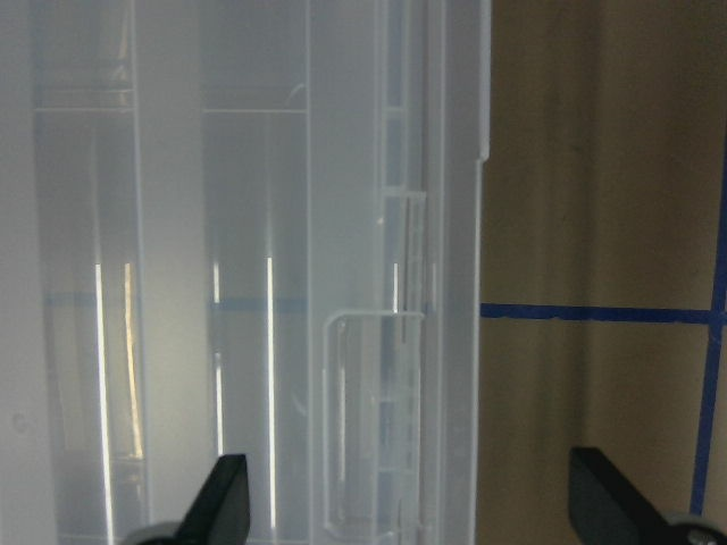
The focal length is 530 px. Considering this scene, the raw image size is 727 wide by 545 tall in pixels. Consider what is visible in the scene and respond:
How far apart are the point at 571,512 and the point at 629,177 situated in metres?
0.28

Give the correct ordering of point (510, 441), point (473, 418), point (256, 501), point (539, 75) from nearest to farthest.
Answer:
point (473, 418), point (256, 501), point (539, 75), point (510, 441)

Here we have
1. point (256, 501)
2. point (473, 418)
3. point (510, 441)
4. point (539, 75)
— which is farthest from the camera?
point (510, 441)

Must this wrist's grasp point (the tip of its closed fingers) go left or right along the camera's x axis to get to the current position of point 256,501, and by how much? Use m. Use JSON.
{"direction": "left", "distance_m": 0.080}

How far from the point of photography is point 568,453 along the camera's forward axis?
15.12 inches

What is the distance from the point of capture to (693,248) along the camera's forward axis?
369mm

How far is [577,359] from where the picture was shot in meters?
0.38

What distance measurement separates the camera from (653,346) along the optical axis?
37.6cm

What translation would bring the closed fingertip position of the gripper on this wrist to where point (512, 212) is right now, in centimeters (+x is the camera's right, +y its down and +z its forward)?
(9.0, -9.9, 20.6)

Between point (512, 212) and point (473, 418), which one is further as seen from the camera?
point (512, 212)

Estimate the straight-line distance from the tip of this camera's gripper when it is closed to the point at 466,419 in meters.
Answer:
0.06

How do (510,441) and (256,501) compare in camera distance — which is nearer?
(256,501)

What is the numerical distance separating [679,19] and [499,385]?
278 mm

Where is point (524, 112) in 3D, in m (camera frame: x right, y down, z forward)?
(0.108, -0.109, 0.360)

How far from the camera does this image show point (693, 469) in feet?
1.26

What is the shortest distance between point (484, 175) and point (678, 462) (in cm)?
25.4

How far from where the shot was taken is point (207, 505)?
11.7 cm

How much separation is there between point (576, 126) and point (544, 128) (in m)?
0.02

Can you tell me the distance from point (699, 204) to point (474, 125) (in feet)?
0.84

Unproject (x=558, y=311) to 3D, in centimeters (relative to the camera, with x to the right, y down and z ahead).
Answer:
(13.6, 2.8, 37.4)

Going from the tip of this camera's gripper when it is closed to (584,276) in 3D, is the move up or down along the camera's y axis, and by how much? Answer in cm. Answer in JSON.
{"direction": "up", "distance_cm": 5.5}

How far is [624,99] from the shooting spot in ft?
1.18

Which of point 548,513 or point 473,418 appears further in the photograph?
point 548,513

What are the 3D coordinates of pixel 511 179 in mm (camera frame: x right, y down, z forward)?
(101, -64, 364)

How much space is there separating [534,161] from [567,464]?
0.722 ft

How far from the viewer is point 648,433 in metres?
0.38

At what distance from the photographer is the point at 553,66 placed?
1.170ft
